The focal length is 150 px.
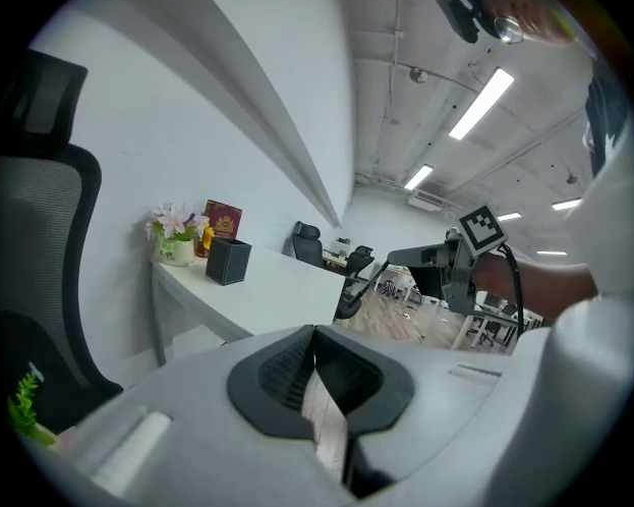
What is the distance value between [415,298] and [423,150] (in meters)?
3.927

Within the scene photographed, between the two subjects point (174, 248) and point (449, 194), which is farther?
point (449, 194)

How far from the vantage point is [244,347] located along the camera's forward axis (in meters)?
0.073

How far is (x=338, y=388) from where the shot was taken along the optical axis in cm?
7.9

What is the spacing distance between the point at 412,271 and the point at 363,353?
244 mm

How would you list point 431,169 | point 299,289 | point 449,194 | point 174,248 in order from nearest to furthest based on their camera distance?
point 174,248, point 299,289, point 431,169, point 449,194

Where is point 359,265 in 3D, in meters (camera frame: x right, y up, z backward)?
(0.687, -0.189, -2.418)

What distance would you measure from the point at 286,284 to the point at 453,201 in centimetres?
581.3

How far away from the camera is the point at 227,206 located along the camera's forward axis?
0.552 metres

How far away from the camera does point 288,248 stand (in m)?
1.585

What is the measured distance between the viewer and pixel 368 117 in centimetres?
211.8

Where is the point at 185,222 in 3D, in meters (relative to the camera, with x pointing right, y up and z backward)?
(-0.383, 0.090, -0.360)

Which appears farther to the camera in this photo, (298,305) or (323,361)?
(298,305)

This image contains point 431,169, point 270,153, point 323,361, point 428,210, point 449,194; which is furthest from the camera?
point 428,210

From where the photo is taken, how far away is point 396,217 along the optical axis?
4.726 metres

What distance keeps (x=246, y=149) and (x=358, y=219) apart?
4.704 meters

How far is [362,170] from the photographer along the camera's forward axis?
13.505 ft

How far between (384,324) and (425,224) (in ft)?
13.489

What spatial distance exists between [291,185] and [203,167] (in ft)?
2.656

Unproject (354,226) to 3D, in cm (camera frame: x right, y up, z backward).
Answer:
(124.9, 89.3, -496.4)

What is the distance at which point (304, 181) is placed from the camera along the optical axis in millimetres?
1415

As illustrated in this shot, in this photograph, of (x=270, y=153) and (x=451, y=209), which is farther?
(x=451, y=209)

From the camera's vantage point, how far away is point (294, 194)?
1306 mm
